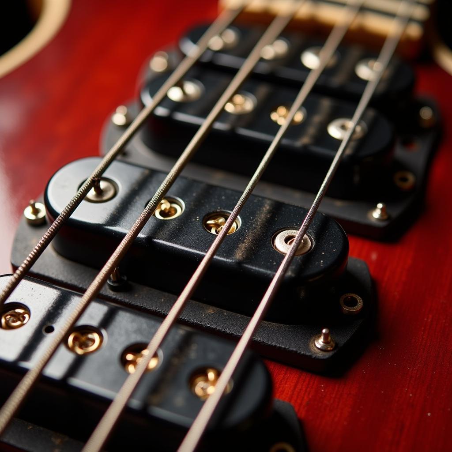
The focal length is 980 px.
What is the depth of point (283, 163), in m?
0.303
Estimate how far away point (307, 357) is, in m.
0.259
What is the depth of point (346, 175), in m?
0.298
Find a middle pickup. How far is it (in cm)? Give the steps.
Location: (193, 239)
Endpoints: (47, 201), (343, 275)
Size in the image = √((343 − 47)² + (275 − 201)²) = 305 px
Actual size ≈ 8.3 cm
Depth = focal length × actual size / size in the image = 980 × 8.3 / 305 = 26.7 cm
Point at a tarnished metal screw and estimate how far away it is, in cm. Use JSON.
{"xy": [205, 382], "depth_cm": 22.9}
